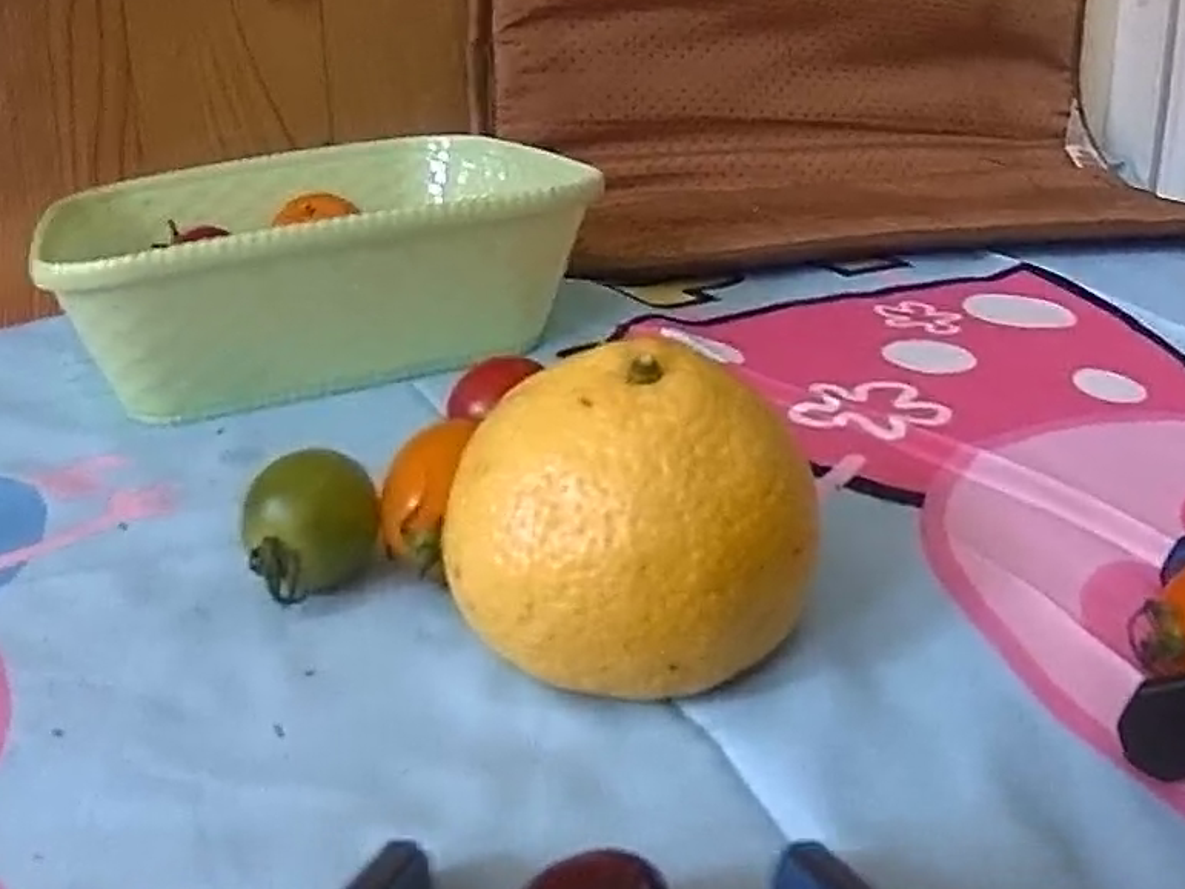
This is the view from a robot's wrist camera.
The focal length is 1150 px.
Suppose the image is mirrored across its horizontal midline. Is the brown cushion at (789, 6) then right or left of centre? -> Right.
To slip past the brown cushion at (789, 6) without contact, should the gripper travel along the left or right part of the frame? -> Left.
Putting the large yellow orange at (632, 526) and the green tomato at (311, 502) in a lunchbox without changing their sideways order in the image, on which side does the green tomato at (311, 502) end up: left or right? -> Left.
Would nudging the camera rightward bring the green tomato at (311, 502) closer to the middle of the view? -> No.
